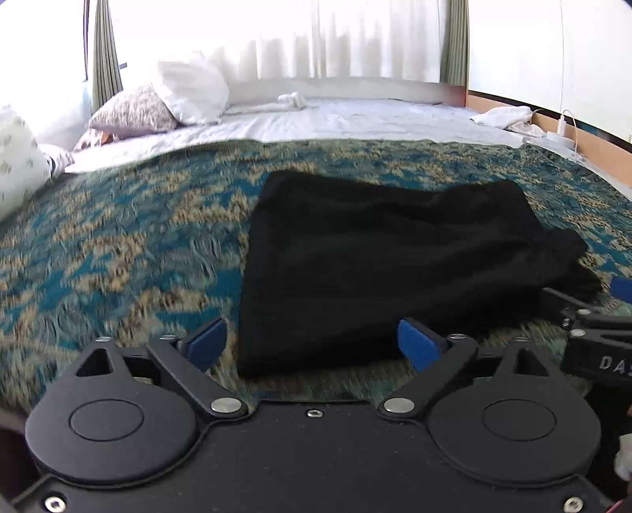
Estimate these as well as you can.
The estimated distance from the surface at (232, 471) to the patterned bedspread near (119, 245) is 13.0 inches.
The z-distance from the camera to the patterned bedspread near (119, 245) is 11.4 inches.
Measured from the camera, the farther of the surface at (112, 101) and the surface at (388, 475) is the surface at (112, 101).
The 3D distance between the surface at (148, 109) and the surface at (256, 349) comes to 46.5 inches.
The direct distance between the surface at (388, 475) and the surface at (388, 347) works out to 5.0 inches.
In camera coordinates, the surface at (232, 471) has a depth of 1.6 inches.
